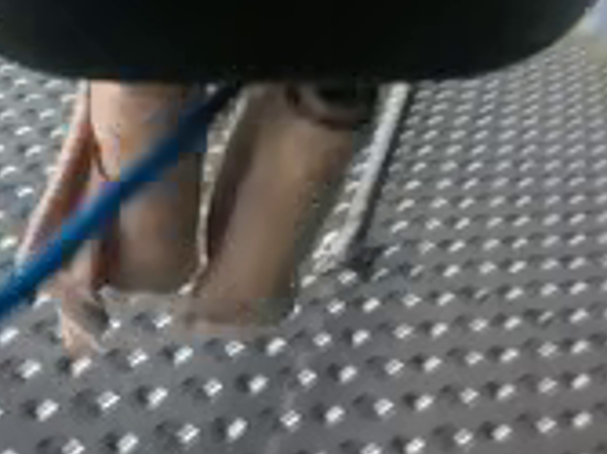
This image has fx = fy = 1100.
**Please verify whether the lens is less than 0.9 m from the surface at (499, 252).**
Yes

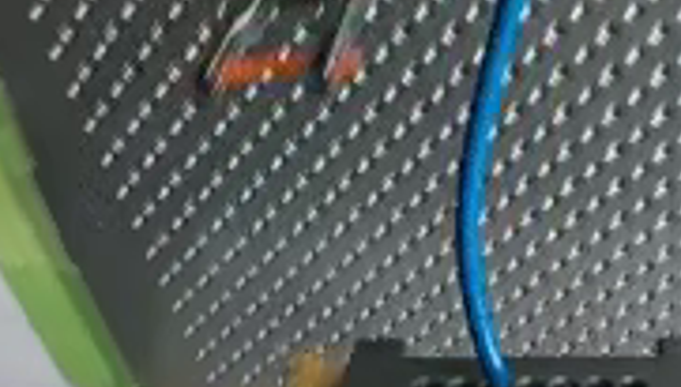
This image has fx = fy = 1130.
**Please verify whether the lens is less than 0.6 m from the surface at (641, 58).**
Yes

